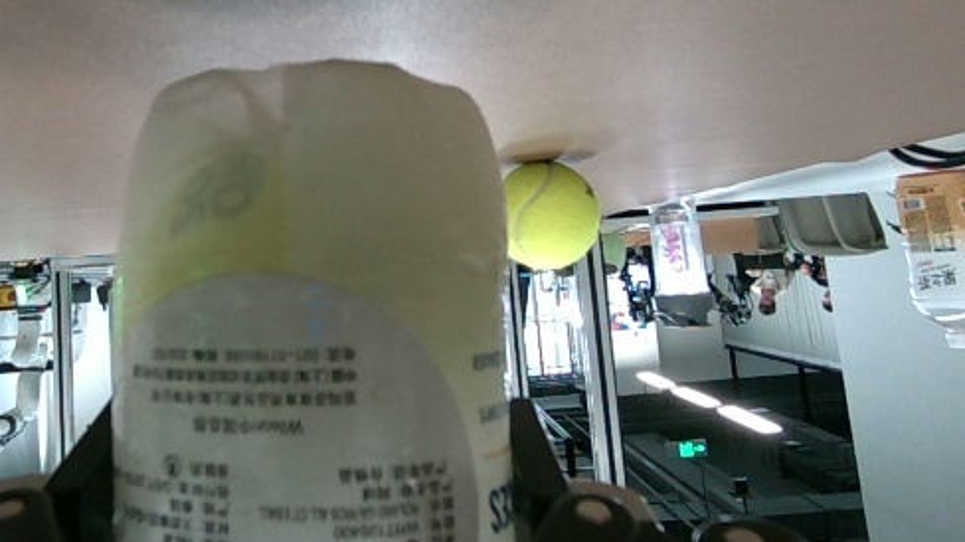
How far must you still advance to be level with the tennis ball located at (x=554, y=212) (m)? 0.293 m
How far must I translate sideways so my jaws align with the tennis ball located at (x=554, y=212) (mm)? right: 119 mm
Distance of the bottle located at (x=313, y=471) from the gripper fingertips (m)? 0.057 m
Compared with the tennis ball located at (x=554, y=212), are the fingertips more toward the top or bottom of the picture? bottom
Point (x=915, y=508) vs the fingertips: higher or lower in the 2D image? lower
